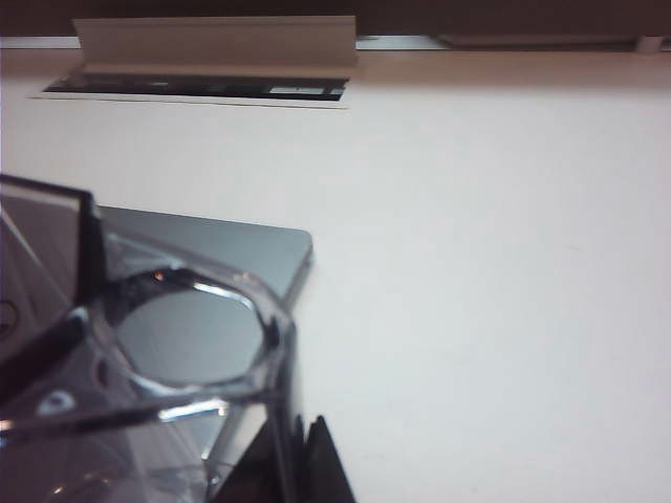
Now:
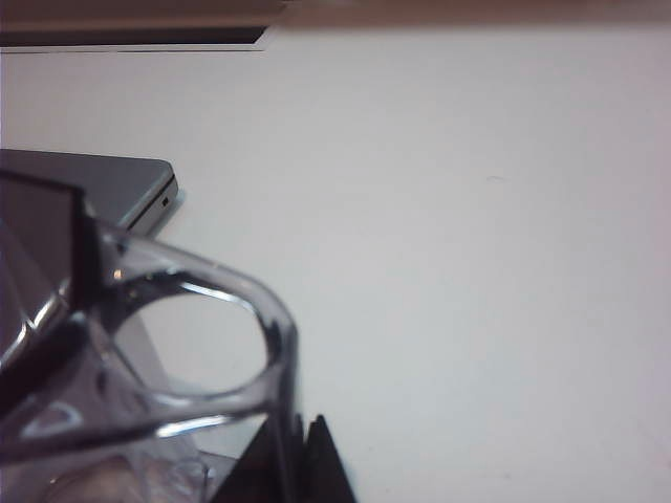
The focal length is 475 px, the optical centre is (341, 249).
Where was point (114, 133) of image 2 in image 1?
[238, 191]
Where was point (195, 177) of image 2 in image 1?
[319, 237]
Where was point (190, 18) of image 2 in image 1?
[272, 68]
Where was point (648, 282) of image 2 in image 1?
out of view
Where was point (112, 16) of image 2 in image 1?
[199, 62]
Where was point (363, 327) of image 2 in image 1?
[485, 379]
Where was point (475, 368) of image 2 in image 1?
[577, 416]
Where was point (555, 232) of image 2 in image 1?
[627, 301]
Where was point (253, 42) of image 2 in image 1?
[338, 99]
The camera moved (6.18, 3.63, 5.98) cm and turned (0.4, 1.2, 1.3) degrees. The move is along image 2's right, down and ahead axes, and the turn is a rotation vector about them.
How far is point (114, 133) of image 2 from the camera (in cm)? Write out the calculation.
In image 1: (238, 191)
Lens distortion: small
With the camera's turn undone = (238, 191) rotated by (-0.4, -1.2, -1.3) degrees = (226, 197)
Disparity in x = 226 - 114 = 112 px
Pixels from centre = 226 - 341 = -115 px
Depth = (focal length * move right - pixels from centre * move ahead) / disparity = (475 * 6.18 - (-115) * 5.98) / 112 = (2935.5 - (-687.7)) / 112 = 3623.2 / 112 = 32.4 cm
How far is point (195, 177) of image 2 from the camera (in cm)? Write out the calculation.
In image 1: (319, 237)
Lens distortion: small
With the camera's turn undone = (319, 237) rotated by (-0.4, -1.2, -1.3) degrees = (309, 241)
Disparity in x = 309 - 195 = 114 px
Pixels from centre = 309 - 341 = -32 px
Depth = (focal length * move right - pixels from centre * move ahead) / disparity = (475 * 6.18 - (-32) * 5.98) / 114 = (2935.5 - (-191.36)) / 114 = 3126.86 / 114 = 27.4 cm
